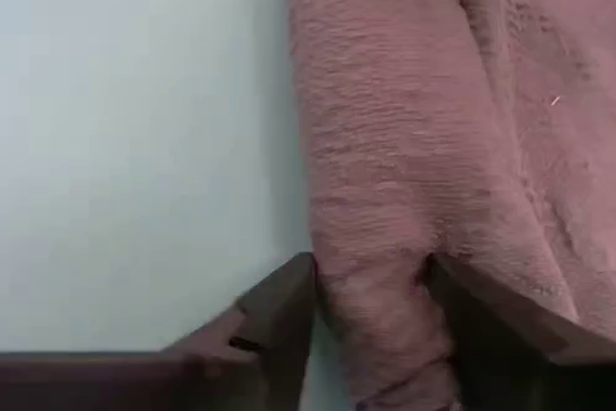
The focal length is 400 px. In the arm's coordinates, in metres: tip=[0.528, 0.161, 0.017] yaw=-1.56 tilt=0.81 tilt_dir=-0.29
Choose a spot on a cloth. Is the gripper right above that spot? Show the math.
Cloth: at (513, 104)
Going straight down, the gripper lands at: (369, 270)
Gap right in the image ≈ 0.055 m
Gap up in the image ≈ 0.061 m
Image right, in the arm's axes = (cos(yaw), sin(yaw)) = (cos(-1.56), sin(-1.56)) = (0.011, -1.000)
Image up, in the arm's axes = (-sin(yaw), cos(yaw)) = (1.000, 0.011)
Move = gap right × image right + gap up × image up = 0.055 × (0.011, -1.000) + 0.061 × (1.000, 0.011) = (0.062, -0.054) m
Goal = tip + move = (0.528, 0.161) + (0.062, -0.054) = (0.590, 0.107) m
Distance to move = √(0.062² + (-0.054)²) = 0.082 m
Lined up (within 0.02 m)? 0.082 ≥ 0.02, so no
